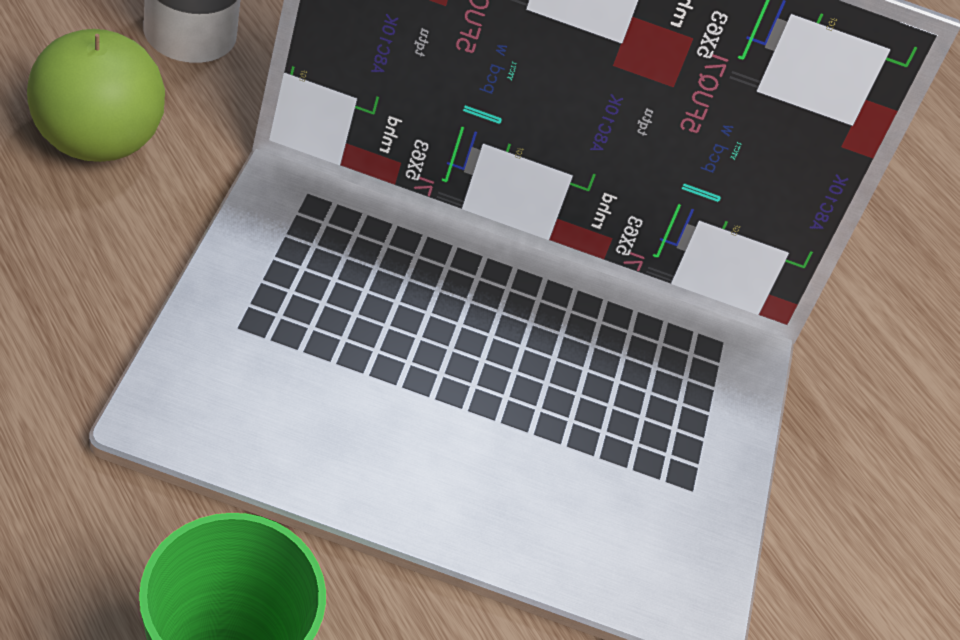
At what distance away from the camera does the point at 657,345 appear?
0.812m

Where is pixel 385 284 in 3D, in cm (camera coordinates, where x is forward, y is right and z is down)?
(79.5, -5.4, -2.0)

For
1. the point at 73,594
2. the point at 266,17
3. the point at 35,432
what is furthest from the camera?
the point at 266,17

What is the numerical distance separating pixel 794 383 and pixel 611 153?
179 mm

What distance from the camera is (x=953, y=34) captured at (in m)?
0.719

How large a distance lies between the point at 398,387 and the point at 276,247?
0.115 metres

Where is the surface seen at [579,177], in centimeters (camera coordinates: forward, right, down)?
(80.7, 5.8, -8.3)

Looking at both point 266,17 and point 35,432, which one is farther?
point 266,17

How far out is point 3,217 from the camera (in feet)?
2.565

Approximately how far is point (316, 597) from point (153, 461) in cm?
15.7

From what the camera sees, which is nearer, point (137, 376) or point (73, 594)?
point (73, 594)

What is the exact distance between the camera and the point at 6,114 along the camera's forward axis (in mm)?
830

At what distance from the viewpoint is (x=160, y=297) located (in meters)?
0.771

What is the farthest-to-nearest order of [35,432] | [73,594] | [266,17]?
[266,17], [35,432], [73,594]

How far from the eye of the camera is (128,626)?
64.9cm

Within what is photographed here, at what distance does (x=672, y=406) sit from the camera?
785mm

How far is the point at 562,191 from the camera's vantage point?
0.814 m

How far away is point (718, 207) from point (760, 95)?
7.3cm

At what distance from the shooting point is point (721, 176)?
2.586ft

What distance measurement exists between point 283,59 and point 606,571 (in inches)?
13.60

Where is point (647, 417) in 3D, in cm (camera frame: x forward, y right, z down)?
(77.7, 9.4, 5.5)

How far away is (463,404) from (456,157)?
15.5 centimetres

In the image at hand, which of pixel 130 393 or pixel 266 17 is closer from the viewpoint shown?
pixel 130 393
